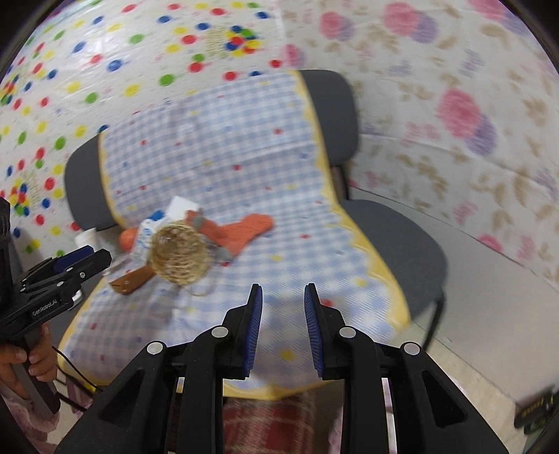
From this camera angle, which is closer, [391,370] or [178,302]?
[391,370]

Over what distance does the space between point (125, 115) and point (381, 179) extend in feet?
2.731

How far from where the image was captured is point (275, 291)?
0.918 feet

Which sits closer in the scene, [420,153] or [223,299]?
[223,299]

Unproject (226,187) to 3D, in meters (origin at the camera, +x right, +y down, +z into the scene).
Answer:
(-0.134, -0.125, 0.506)

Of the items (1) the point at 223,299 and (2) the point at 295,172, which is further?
(2) the point at 295,172

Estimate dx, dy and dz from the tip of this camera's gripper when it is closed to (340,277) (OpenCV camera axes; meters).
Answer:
(0.078, 0.017, 0.153)

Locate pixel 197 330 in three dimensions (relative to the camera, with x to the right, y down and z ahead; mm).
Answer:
(-106, 115, 237)

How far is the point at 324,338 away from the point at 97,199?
2.144ft

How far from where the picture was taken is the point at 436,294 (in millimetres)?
231

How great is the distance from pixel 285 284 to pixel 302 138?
13.87 inches

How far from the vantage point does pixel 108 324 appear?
24.8 cm

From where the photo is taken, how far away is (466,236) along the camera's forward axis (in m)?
0.381

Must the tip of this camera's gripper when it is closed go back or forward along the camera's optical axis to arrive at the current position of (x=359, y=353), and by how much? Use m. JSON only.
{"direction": "back", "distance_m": 0.068}

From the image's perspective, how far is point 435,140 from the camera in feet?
1.216

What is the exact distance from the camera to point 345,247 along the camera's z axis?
0.337 meters

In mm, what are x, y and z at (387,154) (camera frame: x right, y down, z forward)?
(295, -233, 520)

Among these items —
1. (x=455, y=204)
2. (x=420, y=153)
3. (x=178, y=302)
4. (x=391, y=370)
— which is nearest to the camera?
(x=391, y=370)

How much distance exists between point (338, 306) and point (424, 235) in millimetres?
210

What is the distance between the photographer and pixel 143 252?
0.351 metres

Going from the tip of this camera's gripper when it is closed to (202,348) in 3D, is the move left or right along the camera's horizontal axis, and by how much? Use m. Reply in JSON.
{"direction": "left", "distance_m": 0.029}

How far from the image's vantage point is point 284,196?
522 mm

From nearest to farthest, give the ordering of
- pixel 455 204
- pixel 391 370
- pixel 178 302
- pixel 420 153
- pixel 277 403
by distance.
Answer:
1. pixel 391 370
2. pixel 277 403
3. pixel 178 302
4. pixel 455 204
5. pixel 420 153

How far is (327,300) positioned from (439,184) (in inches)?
16.48

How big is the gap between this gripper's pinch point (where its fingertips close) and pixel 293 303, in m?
0.137

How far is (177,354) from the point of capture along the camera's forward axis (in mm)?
66

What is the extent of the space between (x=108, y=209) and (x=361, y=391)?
65.3 cm
